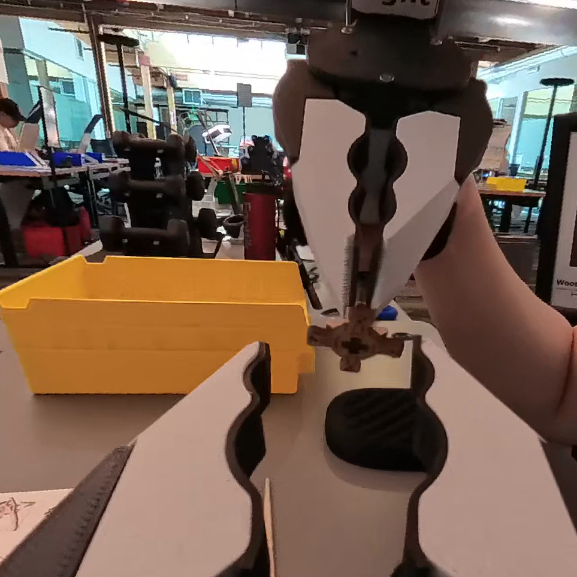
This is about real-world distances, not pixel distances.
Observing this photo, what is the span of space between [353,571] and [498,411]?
0.224 metres

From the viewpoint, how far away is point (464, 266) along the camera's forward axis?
334 mm

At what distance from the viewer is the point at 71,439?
1.379ft

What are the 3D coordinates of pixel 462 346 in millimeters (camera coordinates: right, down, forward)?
(140, 50, 369)

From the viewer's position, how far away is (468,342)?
363mm

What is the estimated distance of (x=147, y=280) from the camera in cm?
67.2

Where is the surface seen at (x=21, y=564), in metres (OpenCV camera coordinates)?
(-0.039, 0.041, 0.069)

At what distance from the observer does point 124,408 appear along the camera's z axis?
47.6 centimetres

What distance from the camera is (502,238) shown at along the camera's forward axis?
13.849 ft

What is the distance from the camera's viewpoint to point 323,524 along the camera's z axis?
0.999 ft

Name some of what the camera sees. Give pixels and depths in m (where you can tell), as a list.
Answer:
- yellow bin [154, 328]: 0.475 m
- thin wooden stick [269, 533]

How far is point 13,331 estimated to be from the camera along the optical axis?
18.85 inches
